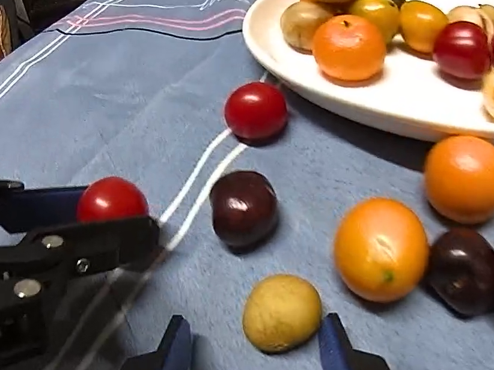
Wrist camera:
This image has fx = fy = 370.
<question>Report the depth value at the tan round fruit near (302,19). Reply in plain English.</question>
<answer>The tan round fruit near (302,19) appears at a camera distance of 8.5 inches.</answer>
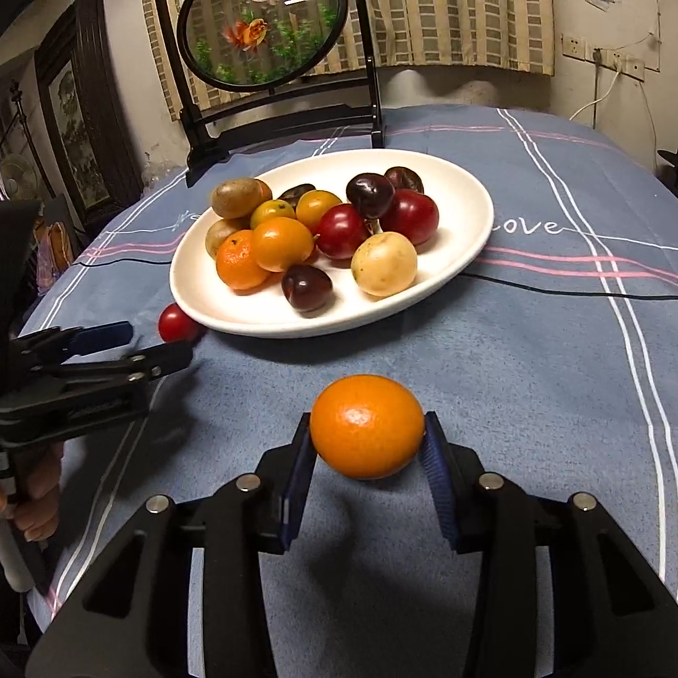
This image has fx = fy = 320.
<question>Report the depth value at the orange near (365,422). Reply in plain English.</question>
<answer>The orange near (365,422) appears at a camera distance of 3.7 inches.</answer>
